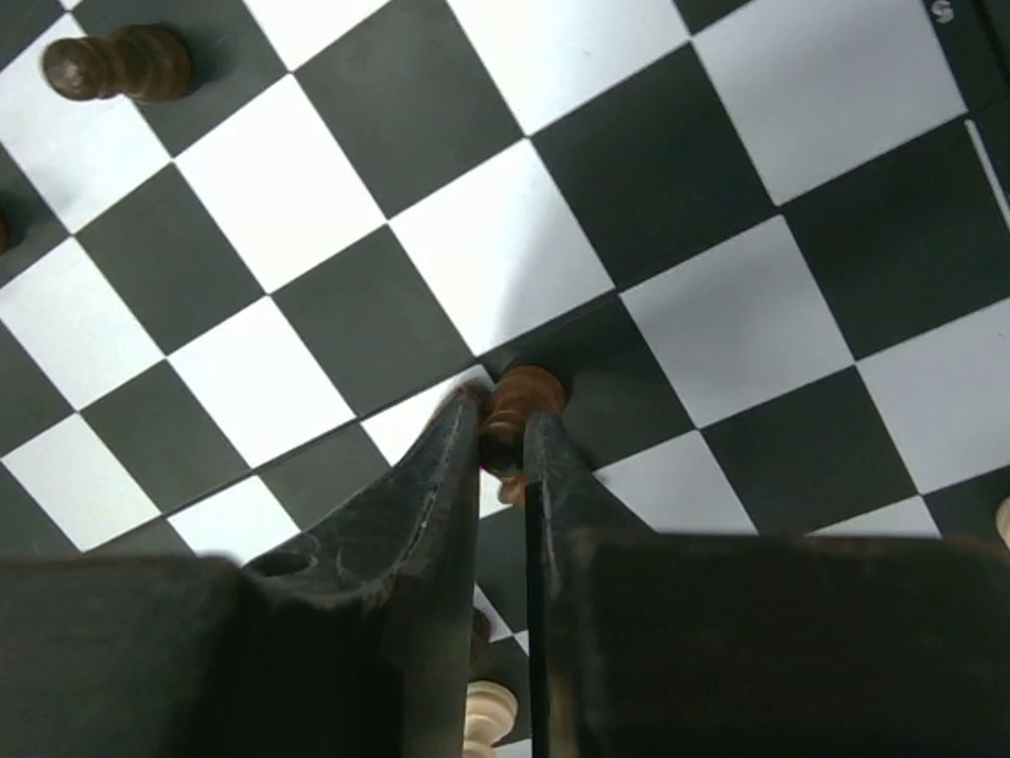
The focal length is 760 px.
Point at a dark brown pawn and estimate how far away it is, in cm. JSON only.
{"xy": [133, 62], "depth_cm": 14.2}
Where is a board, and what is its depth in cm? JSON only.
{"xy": [663, 154], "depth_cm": 14.6}
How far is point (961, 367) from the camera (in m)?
0.151
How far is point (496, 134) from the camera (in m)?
0.150
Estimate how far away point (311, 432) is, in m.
0.187
